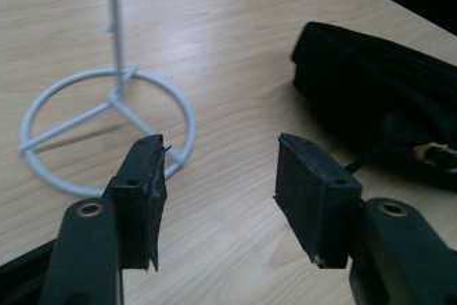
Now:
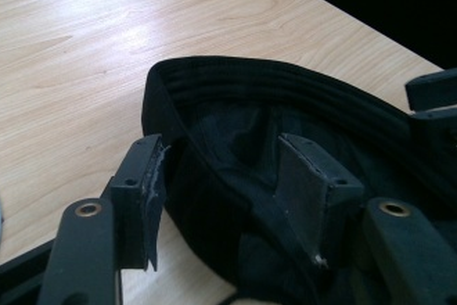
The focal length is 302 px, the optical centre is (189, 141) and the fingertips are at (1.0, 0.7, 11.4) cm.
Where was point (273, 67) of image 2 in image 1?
[375, 42]
